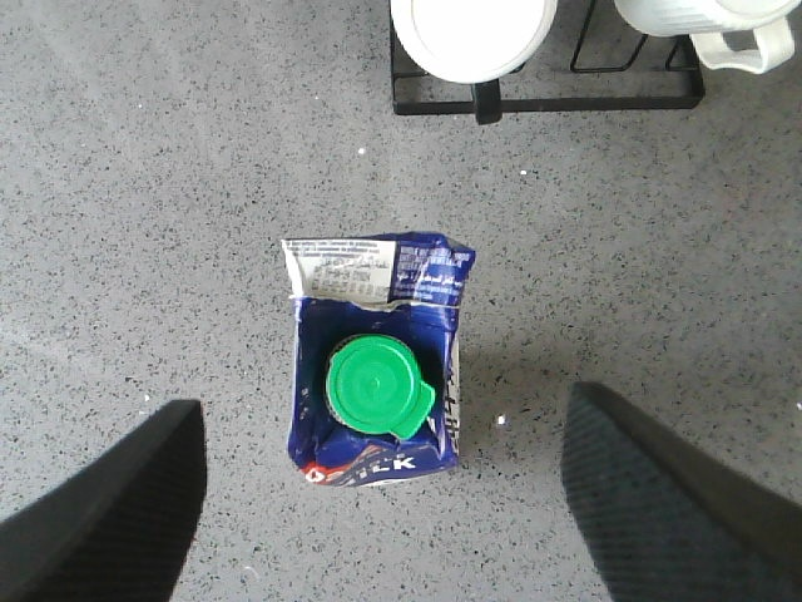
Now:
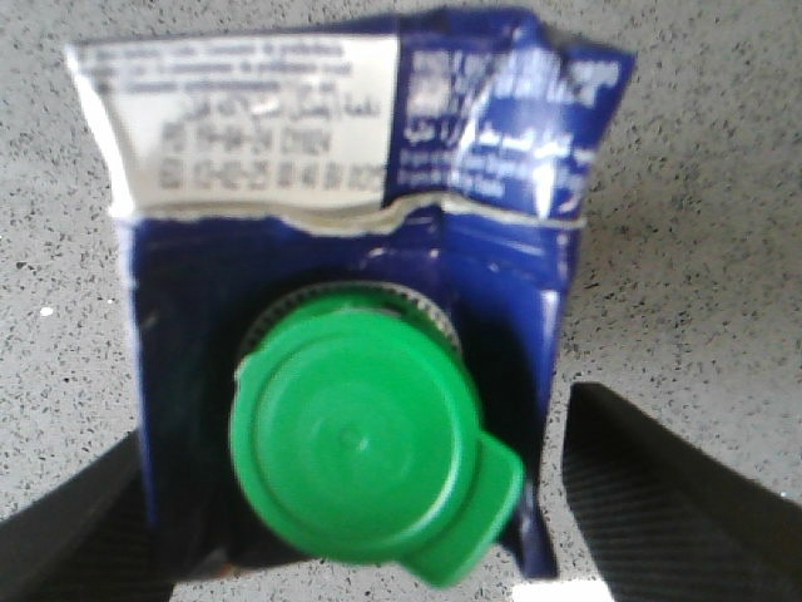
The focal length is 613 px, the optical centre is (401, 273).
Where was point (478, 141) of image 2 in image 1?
[423, 279]
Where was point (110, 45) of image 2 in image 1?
[297, 240]
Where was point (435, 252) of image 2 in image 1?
[406, 323]
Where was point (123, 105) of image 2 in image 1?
[301, 260]
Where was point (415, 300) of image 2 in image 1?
[399, 338]
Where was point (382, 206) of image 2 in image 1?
[387, 302]
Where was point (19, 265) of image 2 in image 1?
[125, 377]
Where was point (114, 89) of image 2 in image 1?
[298, 254]
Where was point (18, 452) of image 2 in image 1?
hidden
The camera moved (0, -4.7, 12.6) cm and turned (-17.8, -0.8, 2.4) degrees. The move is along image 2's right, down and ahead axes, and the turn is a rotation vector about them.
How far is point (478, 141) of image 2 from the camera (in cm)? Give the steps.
In image 1: (423, 279)
Lens distortion: small
With the camera's turn undone = (423, 279) rotated by (17.8, 0.8, -2.4) degrees = (429, 82)
Shift in y = 82 - 141 = -59 px
Pixels from centre = 82 - 273 = -191 px
Depth = (focal length * move down - pixels from centre * move ahead) / shift = (613 * (-4.7) - (-191) * 12.6) / (-59) = (-2881.1 - (-2406.6)) / (-59) = -474.5 / (-59) = 8.0 cm
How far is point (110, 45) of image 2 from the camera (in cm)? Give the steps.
In image 1: (297, 240)
Lens distortion: small
With the camera's turn undone = (297, 240) rotated by (17.8, 0.8, -2.4) degrees = (294, 44)
Shift in x = 294 - 110 = 184 px
Pixels from centre = 294 - 401 = -107 px
Depth = (focal length * move right - pixels from centre * move ahead) / shift = (613 * 0 - (-107) * 12.6) / 184 = (0 - (-1348.2)) / 184 = 1348.2 / 184 = 7.3 cm
